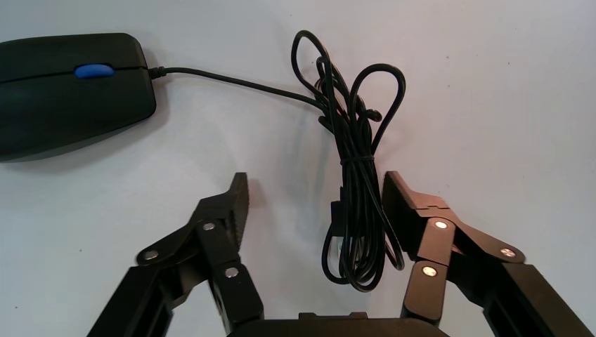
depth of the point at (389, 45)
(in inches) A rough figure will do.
Around 7 in.
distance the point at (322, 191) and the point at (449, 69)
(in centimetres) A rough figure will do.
Around 11 cm.
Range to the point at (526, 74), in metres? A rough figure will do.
Around 0.18 m.
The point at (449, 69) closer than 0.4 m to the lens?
Yes.
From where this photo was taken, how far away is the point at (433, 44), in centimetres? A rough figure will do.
Around 18 cm.
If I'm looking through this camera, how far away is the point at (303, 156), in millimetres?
Around 178 mm.
